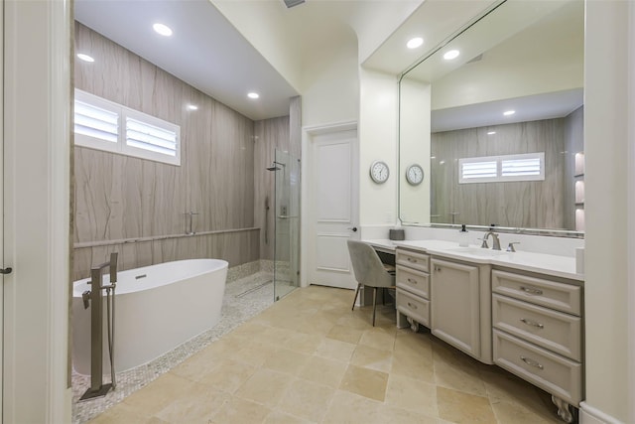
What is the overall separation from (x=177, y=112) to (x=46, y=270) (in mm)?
2665

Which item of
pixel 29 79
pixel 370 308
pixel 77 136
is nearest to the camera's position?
pixel 29 79

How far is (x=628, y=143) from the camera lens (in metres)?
1.07

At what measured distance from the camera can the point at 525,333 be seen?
1376 mm

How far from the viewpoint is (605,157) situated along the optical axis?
3.75ft

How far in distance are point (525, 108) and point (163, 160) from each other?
3.75 meters

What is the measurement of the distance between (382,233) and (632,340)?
2.06 metres

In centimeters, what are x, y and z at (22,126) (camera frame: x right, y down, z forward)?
(-127, -37, 103)

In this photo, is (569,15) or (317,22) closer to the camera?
(569,15)

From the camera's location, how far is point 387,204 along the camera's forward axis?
3.05 m

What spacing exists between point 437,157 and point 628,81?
5.22 ft

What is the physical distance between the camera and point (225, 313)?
2688mm

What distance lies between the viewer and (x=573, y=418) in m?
1.29

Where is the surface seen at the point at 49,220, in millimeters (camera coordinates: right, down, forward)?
(-1159, 39, 1026)

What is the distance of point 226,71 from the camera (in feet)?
9.50

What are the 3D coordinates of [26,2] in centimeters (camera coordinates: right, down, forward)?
(-126, -90, 102)

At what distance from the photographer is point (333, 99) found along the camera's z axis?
11.3 feet

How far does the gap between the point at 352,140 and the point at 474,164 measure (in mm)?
1655

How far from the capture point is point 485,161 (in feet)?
7.20

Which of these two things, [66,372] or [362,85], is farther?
[362,85]

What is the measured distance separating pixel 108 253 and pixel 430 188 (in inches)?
137

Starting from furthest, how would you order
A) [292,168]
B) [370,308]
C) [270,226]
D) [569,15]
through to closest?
1. [270,226]
2. [292,168]
3. [370,308]
4. [569,15]

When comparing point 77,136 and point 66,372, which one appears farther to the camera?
point 77,136
